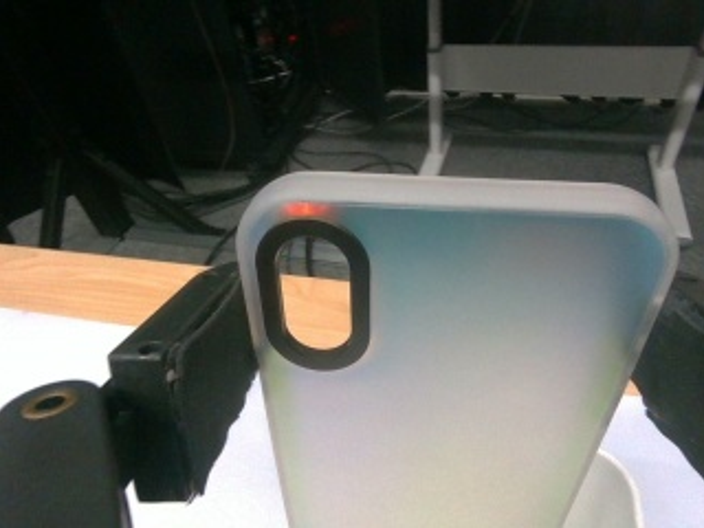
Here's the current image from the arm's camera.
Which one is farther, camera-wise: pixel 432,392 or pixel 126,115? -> pixel 126,115
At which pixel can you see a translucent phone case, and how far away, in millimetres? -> 476,372, 84 mm
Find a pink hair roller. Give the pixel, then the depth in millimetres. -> not in view
